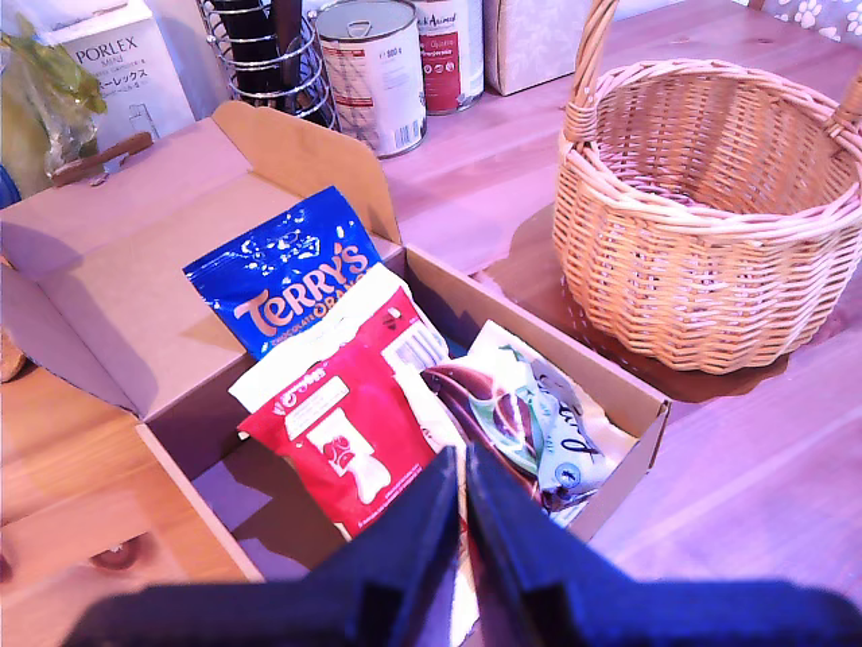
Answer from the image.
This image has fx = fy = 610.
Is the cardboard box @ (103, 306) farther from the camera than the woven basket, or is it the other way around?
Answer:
the cardboard box
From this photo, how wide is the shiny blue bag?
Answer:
~6.5 centimeters
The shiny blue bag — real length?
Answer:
~10.2 centimeters
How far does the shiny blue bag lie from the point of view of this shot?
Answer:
~35.6 centimeters
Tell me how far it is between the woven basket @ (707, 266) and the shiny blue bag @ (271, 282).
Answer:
~24.3 centimeters
